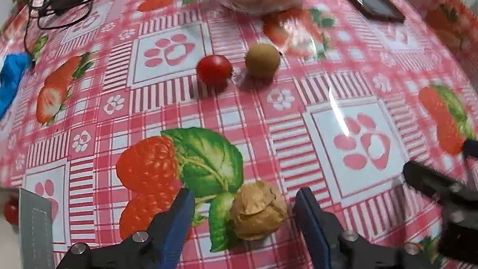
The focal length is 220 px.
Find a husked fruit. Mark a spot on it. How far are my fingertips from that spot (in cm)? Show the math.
Where the fingertips would meet: at (243, 194), depth: about 13.1 cm
Husked fruit: at (257, 212), depth: about 9.7 cm
Ahead = object depth - fingertip depth = 9.7 - 13.1 = -3.4 cm
Right of the fingertips: about 0.6 cm
Down from the fingertips: about -0.1 cm
Distance = sqrt(ahead^2 + right^2 + down^2) = sqrt((-3.4)^2 + 0.6^2 + (-0.1)^2) = 3.5 cm
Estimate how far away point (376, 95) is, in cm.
15.7
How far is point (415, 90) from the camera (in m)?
0.161
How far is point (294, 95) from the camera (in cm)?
15.6
